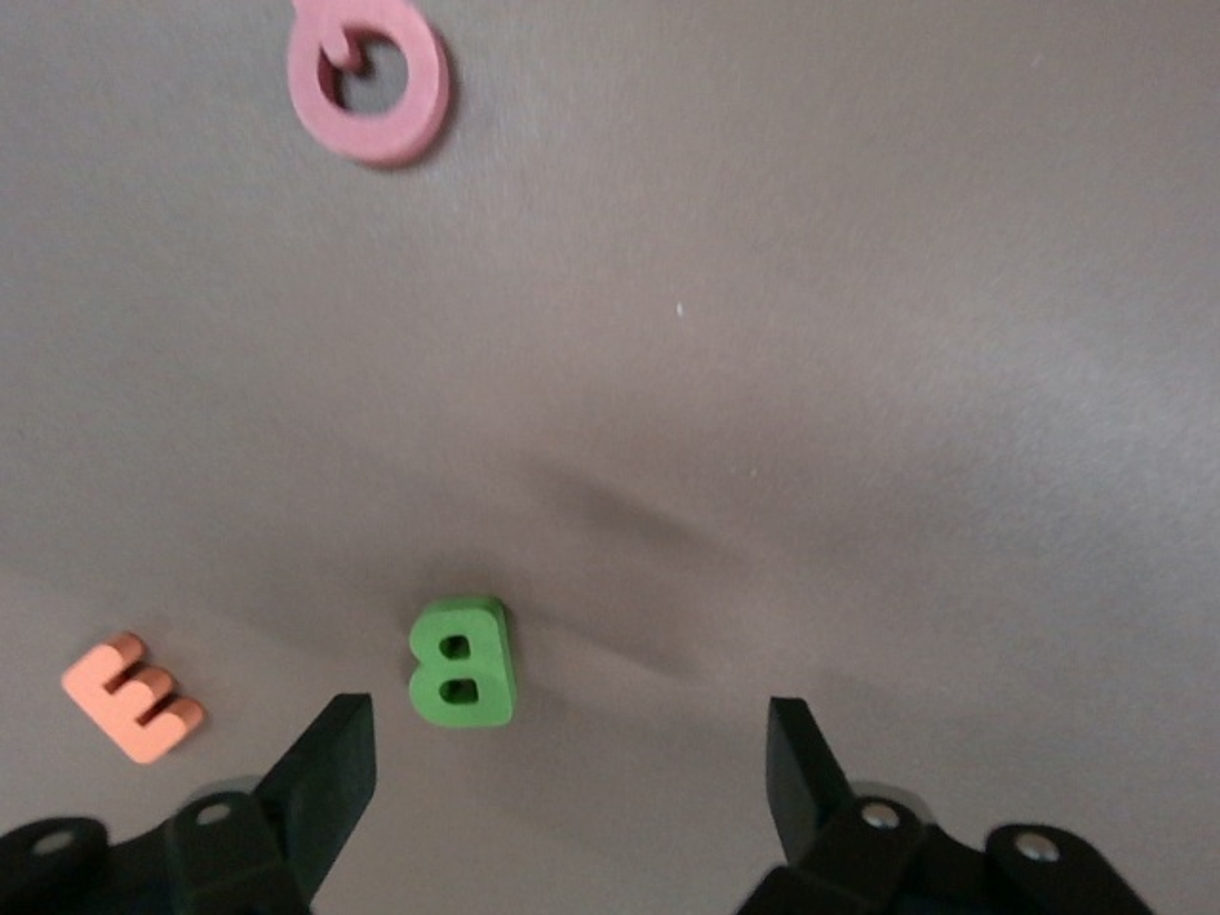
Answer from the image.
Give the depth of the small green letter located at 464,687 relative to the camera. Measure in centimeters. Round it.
In camera coordinates, the small green letter located at 464,687 has a depth of 18cm.
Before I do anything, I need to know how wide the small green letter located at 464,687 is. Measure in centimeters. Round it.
The real width of the small green letter located at 464,687 is roughly 2cm.
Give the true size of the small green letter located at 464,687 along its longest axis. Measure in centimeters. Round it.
Lengthwise, the small green letter located at 464,687 comes in at around 3cm.
